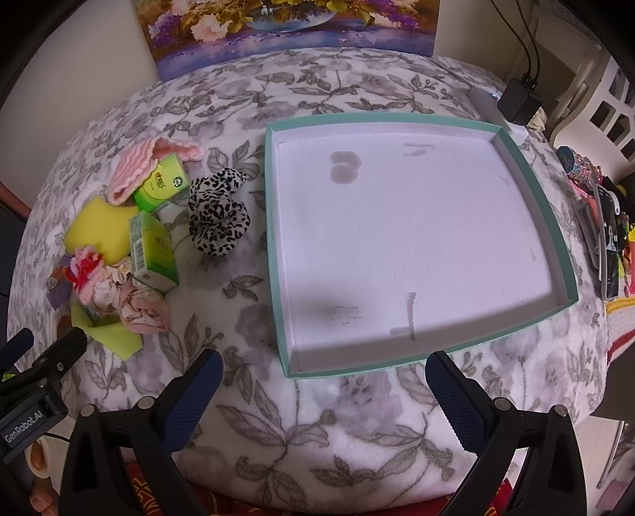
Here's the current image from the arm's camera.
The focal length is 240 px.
Input: Pixel [386, 422] or pixel [286, 88], farther from camera?
Output: pixel [286, 88]
Input: Pixel [524, 205] or pixel [211, 200], farther from camera?
Output: pixel [524, 205]
Input: Pixel [328, 171] or pixel [297, 319], farther from camera?
Output: pixel [328, 171]
Input: Guess how far pixel [435, 105] is from the lens. No need to be exact.
Output: 25 centimeters
